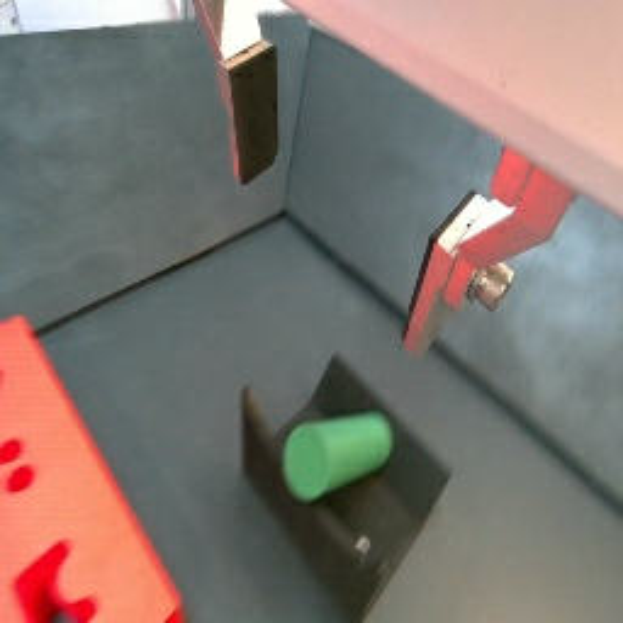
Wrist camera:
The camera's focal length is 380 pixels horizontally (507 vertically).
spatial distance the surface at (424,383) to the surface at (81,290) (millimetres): 351
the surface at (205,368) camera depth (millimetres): 362
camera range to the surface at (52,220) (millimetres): 368
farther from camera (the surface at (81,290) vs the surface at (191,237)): surface at (191,237)
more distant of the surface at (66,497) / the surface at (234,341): surface at (234,341)
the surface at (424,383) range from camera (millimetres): 381
